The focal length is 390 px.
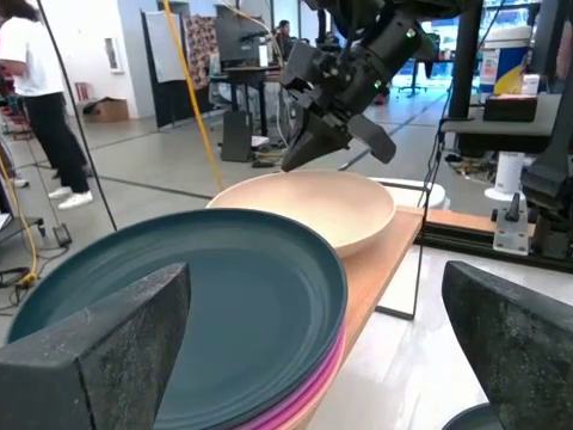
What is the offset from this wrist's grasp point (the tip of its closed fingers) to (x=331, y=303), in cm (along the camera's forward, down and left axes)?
(12.3, 3.4, -1.8)

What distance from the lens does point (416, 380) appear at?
1.361 feet

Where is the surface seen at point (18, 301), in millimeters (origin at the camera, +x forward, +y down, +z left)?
(1986, 454, 1406)

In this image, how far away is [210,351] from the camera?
0.22 m

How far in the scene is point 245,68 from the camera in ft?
12.22

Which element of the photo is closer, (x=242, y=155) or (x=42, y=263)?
(x=42, y=263)

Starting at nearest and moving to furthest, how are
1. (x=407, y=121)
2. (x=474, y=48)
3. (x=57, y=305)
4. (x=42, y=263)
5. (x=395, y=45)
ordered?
(x=57, y=305) → (x=395, y=45) → (x=474, y=48) → (x=42, y=263) → (x=407, y=121)

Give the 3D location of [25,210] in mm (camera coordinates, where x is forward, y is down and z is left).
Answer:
(3044, -34, 2091)

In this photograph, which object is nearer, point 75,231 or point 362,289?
point 362,289

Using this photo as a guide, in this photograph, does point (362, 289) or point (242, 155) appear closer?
point (362, 289)

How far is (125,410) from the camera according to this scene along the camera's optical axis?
0.238ft

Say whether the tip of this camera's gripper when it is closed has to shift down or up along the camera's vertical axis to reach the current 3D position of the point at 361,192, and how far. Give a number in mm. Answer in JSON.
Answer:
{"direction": "up", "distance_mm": 44}

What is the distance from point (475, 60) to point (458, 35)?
2.82 inches

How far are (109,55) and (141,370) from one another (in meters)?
6.54

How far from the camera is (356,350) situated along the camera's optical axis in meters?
0.46

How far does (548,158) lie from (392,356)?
1.237ft

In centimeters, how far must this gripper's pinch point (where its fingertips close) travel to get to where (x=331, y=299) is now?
13.3

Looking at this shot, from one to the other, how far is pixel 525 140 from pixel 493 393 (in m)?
0.93

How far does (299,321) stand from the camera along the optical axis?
235 millimetres

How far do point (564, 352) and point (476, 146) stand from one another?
955mm

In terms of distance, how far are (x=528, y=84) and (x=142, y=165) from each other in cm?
361.8

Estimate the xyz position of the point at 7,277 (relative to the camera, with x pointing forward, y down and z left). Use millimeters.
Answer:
(2206, 365, 1625)

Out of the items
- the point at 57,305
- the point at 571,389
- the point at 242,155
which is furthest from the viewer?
the point at 242,155

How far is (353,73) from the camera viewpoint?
39.8cm

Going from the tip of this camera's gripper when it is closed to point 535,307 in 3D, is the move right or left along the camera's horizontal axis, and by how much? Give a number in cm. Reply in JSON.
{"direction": "right", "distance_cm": 4.0}

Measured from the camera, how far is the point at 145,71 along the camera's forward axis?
5715mm

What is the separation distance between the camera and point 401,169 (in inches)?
126.81
